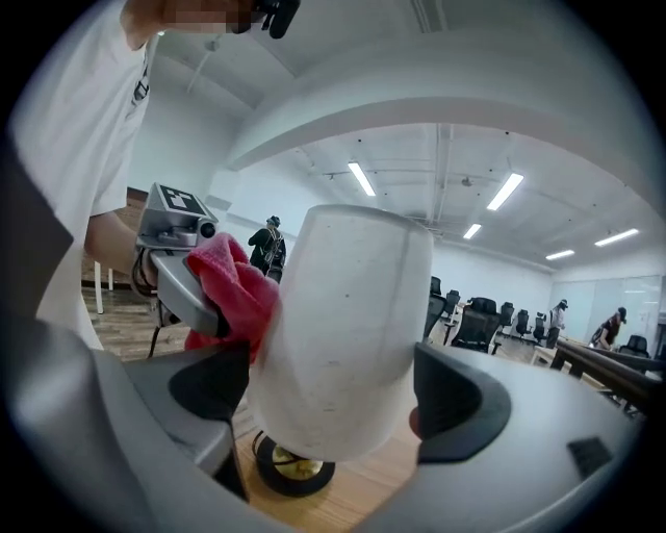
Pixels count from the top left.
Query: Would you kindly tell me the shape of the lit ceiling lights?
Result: Long, thin rectangles
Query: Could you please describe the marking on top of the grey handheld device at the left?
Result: It has a black and white blocky square marker on it.
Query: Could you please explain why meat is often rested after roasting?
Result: Resting lets the juices settle back through the meat, so less is lost when it is carved.
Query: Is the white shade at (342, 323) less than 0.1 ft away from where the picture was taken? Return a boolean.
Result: false
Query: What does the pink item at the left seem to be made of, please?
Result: It seems to be made of soft, fluffy fabric.
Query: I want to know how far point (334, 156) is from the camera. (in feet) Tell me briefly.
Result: Roughly 9.7 ft.
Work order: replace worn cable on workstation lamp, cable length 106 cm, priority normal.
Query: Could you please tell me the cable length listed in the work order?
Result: The listed cable length is 106 cm.
